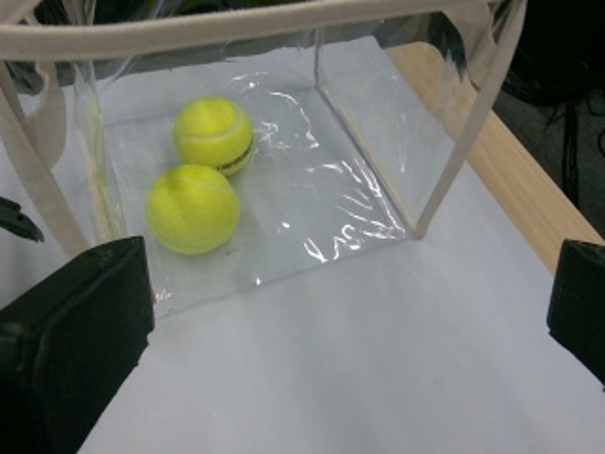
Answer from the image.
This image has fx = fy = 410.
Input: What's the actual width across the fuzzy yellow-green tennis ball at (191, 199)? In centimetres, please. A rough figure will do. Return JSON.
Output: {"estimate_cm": 6}
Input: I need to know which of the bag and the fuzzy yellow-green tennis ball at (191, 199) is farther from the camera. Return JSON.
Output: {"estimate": "bag"}
